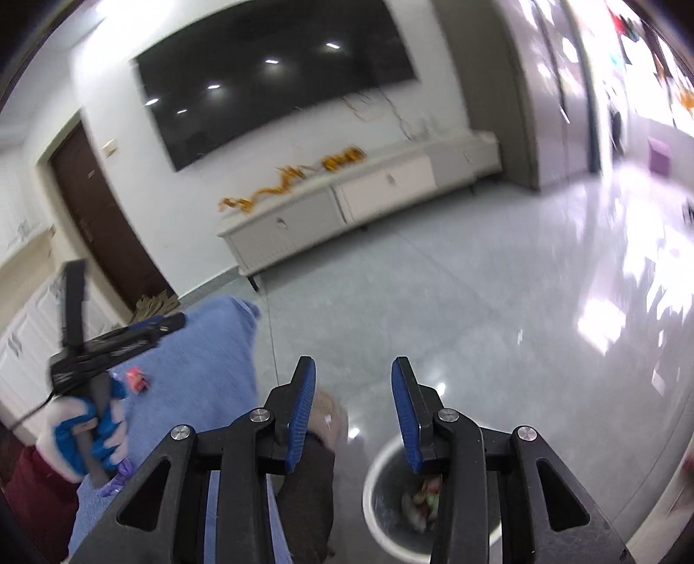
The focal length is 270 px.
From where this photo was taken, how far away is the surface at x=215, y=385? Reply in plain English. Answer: Maybe 33.2 centimetres.
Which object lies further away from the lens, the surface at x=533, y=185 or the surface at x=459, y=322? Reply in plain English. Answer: The more distant is the surface at x=533, y=185.
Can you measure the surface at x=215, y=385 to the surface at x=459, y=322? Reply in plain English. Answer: Around 78.1 centimetres, point to point.
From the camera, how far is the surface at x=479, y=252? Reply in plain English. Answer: 112.4 centimetres or so.
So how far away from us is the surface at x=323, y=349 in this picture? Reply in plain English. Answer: Maybe 97.5 centimetres.
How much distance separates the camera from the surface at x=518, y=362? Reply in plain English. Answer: I'd estimate 67.2 centimetres.
